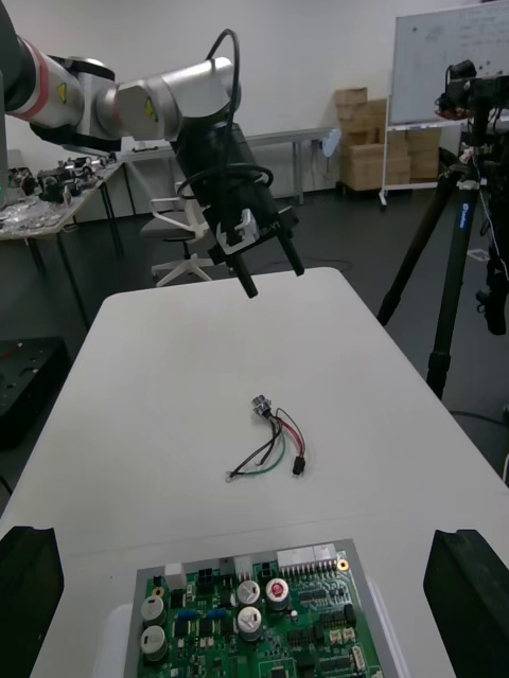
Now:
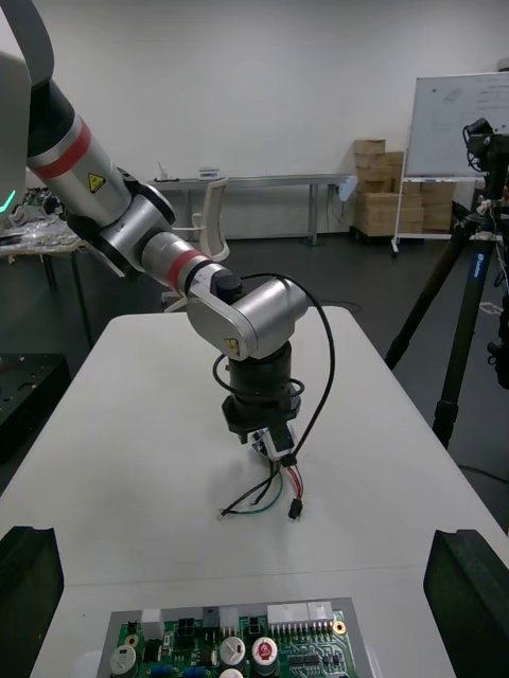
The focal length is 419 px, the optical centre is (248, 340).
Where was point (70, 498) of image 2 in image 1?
[85, 474]
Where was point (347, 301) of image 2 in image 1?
[337, 260]
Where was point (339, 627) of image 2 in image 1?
[343, 565]
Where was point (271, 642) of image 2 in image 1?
[283, 582]
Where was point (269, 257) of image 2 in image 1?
hidden
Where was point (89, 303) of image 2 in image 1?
[80, 283]
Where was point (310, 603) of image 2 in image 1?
[315, 546]
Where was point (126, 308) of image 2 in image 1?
[119, 287]
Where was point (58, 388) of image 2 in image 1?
[60, 370]
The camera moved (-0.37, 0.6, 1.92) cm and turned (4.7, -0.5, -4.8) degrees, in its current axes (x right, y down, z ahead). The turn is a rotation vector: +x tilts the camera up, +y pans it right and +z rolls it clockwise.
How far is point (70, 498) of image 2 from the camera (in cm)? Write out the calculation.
In image 1: (85, 474)
Lens distortion: small
With the camera's turn undone = (85, 474) rotated by (-4.7, 0.5, 4.8) degrees = (72, 498)
Disparity in x = 72 - 70 = 2 px, too small to triangulate
Depth ~ 63.5 cm
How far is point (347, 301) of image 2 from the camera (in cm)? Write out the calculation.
In image 1: (337, 260)
Lens distortion: small
With the camera's turn undone = (337, 260) rotated by (-4.7, 0.5, 4.8) degrees = (345, 303)
Disparity in x = 345 - 347 = -2 px, too small to triangulate
Depth ~ 330.6 cm
